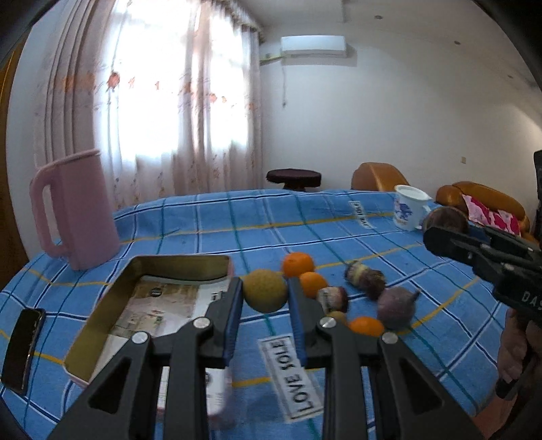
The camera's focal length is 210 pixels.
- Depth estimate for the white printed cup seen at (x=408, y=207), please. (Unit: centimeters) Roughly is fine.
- 41 centimeters
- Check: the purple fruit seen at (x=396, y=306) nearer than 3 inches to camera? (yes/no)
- no
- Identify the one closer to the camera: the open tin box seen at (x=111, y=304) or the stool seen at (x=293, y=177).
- the open tin box
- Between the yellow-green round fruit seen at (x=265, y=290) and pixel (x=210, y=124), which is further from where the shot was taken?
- pixel (x=210, y=124)
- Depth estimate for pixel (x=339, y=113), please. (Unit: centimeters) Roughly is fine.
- 210 centimeters
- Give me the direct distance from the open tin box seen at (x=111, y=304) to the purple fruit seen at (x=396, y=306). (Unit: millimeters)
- 320 millimeters
